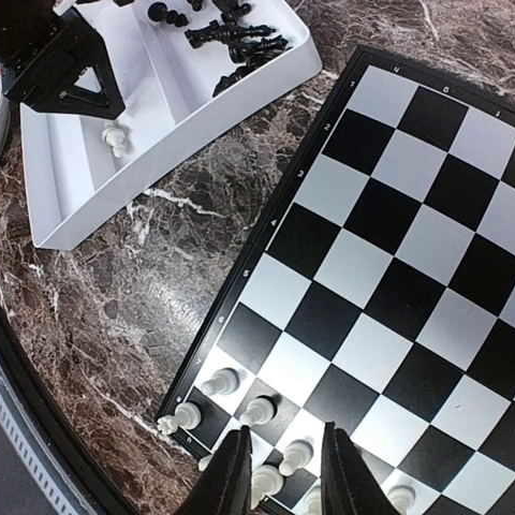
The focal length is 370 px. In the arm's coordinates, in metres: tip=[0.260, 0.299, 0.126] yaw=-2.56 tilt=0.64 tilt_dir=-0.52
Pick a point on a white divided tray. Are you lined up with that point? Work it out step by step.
White divided tray: at (78, 185)
Going straight down, the gripper lands at: (346, 376)
Error right in the image ≈ -0.231 m
Error up in the image ≈ 0.138 m
Image right, in the arm's axes = (cos(yaw), sin(yaw)) = (cos(-2.56), sin(-2.56)) = (-0.836, -0.549)
Image up, in the arm's axes = (-sin(yaw), cos(yaw)) = (0.549, -0.836)
Move = error right × image right + error up × image up = -0.231 × (-0.836, -0.549) + 0.138 × (0.549, -0.836) = (0.269, 0.011) m
Target = tip + move = (0.260, 0.299) + (0.269, 0.011) = (0.529, 0.310) m
Length of the move = √(0.269² + 0.011²) = 0.269 m
Lined up (within 0.02 m)? 0.269 ≥ 0.02, so no
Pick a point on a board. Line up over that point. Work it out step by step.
Board: at (429, 294)
Going straight down, the gripper lands at: (346, 376)
Error right in the image ≈ 0.043 m
Error up in the image ≈ 0.042 m
Image right, in the arm's axes = (cos(yaw), sin(yaw)) = (cos(-2.56), sin(-2.56)) = (-0.836, -0.549)
Image up, in the arm's axes = (-sin(yaw), cos(yaw)) = (0.549, -0.836)
Move = error right × image right + error up × image up = 0.043 × (-0.836, -0.549) + 0.042 × (0.549, -0.836) = (-0.013, -0.059) m
Target = tip + move = (0.260, 0.299) + (-0.013, -0.059) = (0.247, 0.240) m
Length of the move = √((-0.013)² + (-0.059)²) = 0.060 m
Already lined up (within 0.02 m)? 0.060 ≥ 0.02, so no
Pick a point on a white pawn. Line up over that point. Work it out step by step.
White pawn: at (298, 453)
Going straight down, the gripper lands at: (346, 376)
Error right in the image ≈ -0.024 m
Error up in the image ≈ -0.046 m
Image right, in the arm's axes = (cos(yaw), sin(yaw)) = (cos(-2.56), sin(-2.56)) = (-0.836, -0.549)
Image up, in the arm's axes = (-sin(yaw), cos(yaw)) = (0.549, -0.836)
Move = error right × image right + error up × image up = -0.024 × (-0.836, -0.549) + (-0.046) × (0.549, -0.836) = (-0.005, 0.052) m
Target = tip + move = (0.260, 0.299) + (-0.005, 0.052) = (0.255, 0.351) m
Length of the move = √((-0.005)² + 0.052²) = 0.052 m
Already lined up (within 0.02 m)? 0.052 ≥ 0.02, so no
